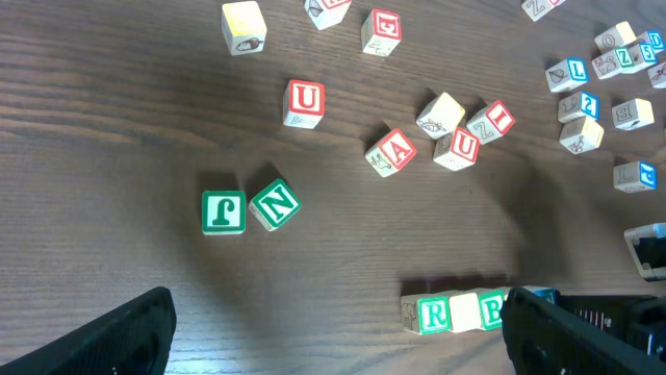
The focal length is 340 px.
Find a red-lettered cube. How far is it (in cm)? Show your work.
Location: (304, 104)
Edge pixels: (303, 81), (303, 127)
Apparent span = 127 − 81 = 46 px
Real span ≈ 3.9 cm
Distance = focal length × real span ÷ apparent span = 340 × 3.9 ÷ 46 = 28.8 cm
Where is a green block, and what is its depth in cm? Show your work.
Location: (223, 203)
Edge pixels: (202, 213), (245, 213)
Apparent span = 245 − 202 = 43 px
Real span ≈ 3.0 cm
Distance = focal length × real span ÷ apparent span = 340 × 3.0 ÷ 43 = 23.7 cm
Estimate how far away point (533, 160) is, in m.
0.402
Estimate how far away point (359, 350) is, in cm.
29.0
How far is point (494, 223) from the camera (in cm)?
36.4
